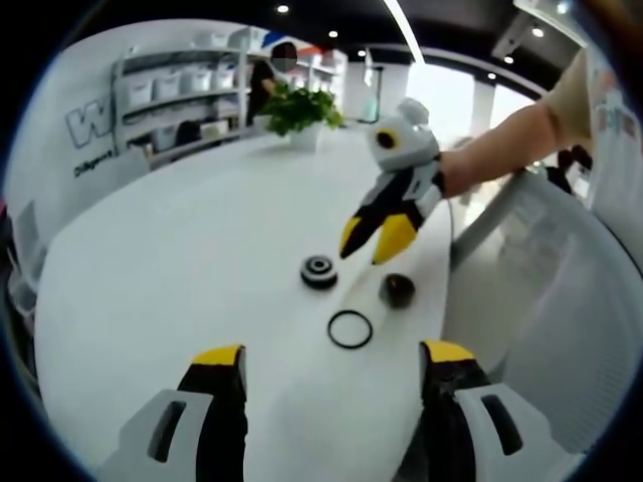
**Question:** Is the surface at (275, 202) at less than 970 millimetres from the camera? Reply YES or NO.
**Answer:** YES

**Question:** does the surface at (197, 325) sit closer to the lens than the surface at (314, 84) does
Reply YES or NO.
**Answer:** YES

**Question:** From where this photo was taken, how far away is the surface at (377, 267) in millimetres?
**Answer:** 276

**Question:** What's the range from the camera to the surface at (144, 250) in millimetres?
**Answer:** 277

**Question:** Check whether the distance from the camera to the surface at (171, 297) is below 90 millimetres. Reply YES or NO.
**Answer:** NO

